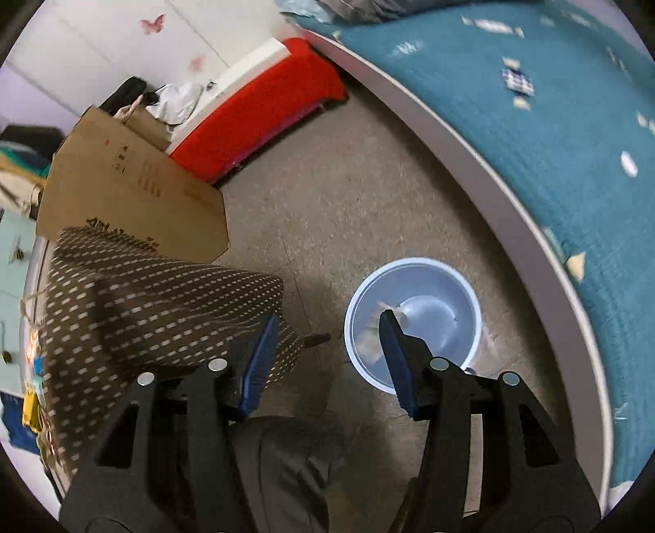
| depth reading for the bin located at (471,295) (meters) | 0.377 |
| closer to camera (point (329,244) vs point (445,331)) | point (445,331) |
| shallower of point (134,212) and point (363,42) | point (363,42) |
